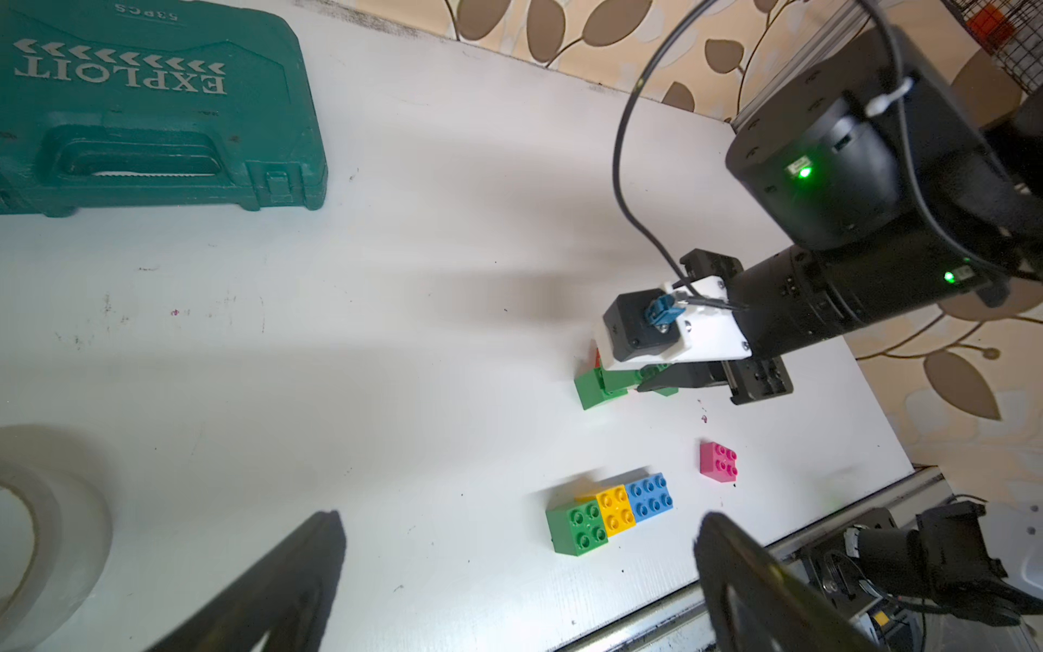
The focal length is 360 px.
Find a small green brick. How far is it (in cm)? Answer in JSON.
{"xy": [577, 526], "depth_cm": 28.9}
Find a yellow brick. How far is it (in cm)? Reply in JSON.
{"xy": [614, 501], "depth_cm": 30.4}
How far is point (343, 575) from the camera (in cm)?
25.1
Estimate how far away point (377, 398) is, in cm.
30.4
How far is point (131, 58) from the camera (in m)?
0.282
